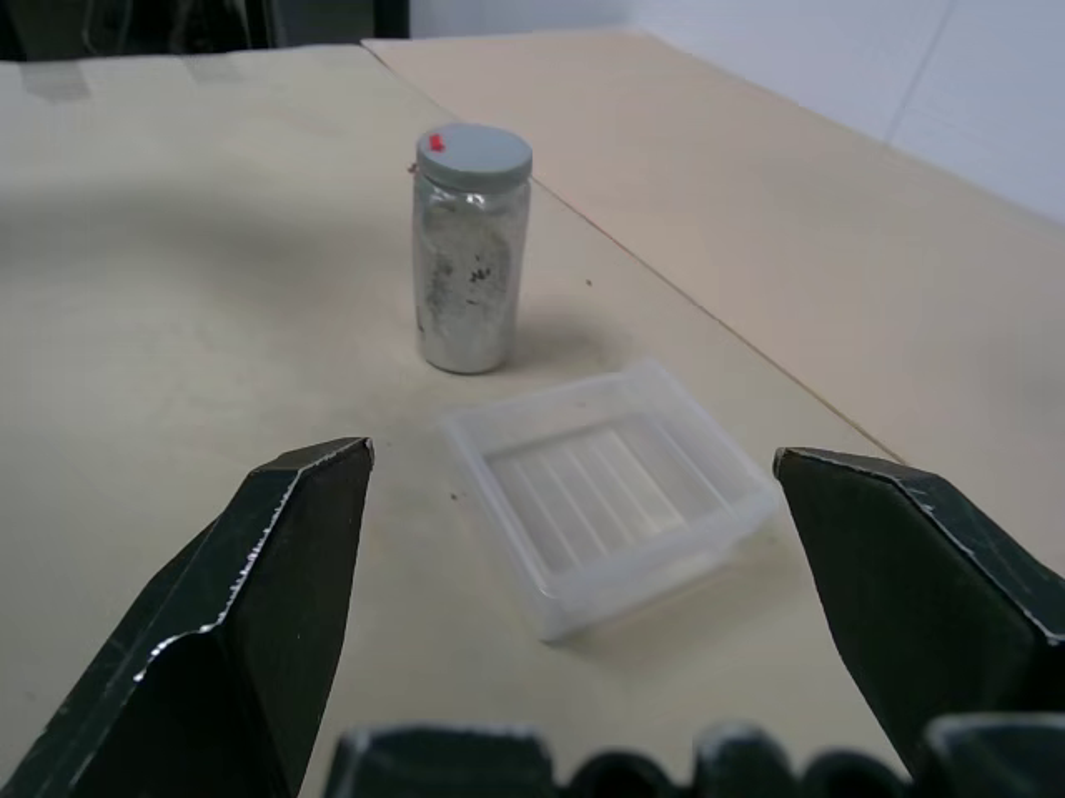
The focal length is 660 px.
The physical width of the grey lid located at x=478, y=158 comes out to 0.05 metres.
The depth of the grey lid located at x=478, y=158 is 0.28 metres.
